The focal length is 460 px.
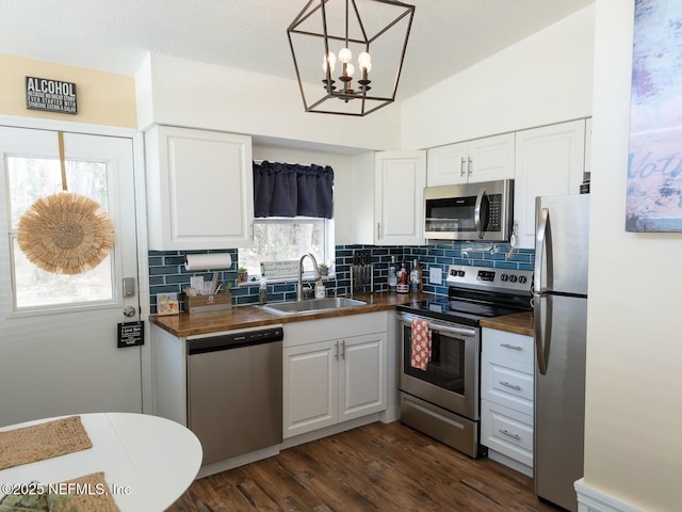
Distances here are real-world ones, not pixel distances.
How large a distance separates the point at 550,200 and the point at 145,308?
2503 millimetres

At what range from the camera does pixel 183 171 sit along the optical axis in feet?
9.12

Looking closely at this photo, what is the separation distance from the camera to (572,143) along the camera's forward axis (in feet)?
8.78

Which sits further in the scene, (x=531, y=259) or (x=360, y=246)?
(x=360, y=246)

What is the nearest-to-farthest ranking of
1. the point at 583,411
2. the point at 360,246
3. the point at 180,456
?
1. the point at 180,456
2. the point at 583,411
3. the point at 360,246

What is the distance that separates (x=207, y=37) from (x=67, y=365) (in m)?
2.07

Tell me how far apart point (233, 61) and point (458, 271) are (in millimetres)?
2215

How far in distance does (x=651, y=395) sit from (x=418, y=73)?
98.3 inches

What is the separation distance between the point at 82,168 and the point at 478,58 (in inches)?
103

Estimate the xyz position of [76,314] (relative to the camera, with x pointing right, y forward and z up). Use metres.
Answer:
(-1.60, 2.77, -0.35)

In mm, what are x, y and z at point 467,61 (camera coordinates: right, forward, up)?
(856, 3107, 1318)

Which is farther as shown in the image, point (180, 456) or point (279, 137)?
point (279, 137)

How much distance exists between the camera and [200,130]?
2.83 meters

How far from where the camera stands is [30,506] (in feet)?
3.20

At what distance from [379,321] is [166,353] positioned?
145cm

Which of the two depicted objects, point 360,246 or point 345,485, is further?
point 360,246

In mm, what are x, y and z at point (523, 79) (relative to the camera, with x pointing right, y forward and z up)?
(1151, 2887, 1111)

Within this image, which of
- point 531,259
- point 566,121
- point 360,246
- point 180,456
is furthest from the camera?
point 360,246

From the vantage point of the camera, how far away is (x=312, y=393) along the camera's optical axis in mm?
3039

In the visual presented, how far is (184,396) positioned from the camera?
2.54m

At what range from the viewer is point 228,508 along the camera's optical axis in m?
2.38

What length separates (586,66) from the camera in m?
2.55

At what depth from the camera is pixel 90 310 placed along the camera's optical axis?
2.81m
